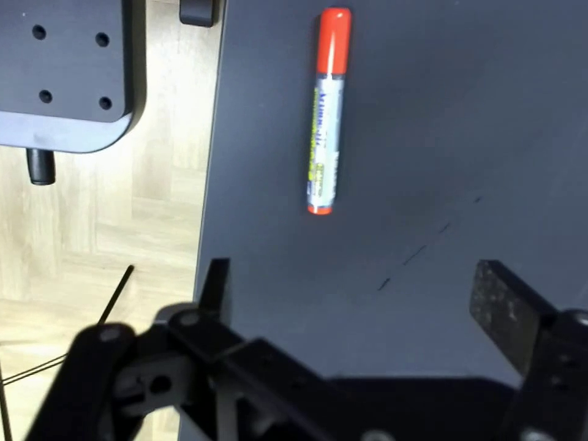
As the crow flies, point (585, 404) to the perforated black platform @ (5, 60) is 258 millimeters.
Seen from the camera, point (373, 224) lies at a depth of 338 millimeters.
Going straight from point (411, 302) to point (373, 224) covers 79 millimeters.
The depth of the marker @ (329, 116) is 285 millimeters.
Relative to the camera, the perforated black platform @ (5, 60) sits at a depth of 214 millimeters.
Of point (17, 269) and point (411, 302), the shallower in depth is point (411, 302).
